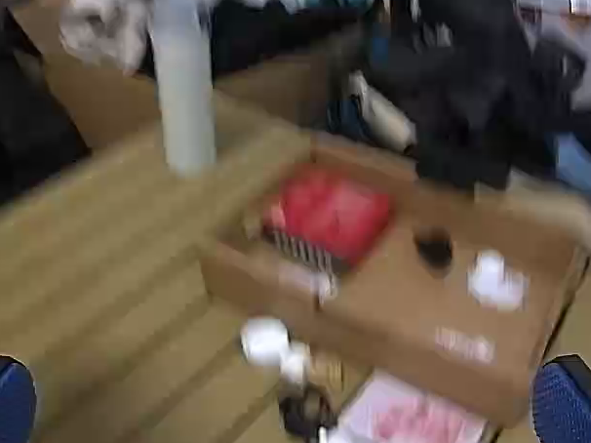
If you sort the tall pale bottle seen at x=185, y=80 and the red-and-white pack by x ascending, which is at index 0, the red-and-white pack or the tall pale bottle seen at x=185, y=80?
The tall pale bottle.
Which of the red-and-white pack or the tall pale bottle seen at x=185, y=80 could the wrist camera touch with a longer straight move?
The tall pale bottle.
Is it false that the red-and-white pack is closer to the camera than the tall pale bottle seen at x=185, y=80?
No.
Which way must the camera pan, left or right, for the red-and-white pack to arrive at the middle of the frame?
Right.
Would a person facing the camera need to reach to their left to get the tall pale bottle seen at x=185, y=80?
No.
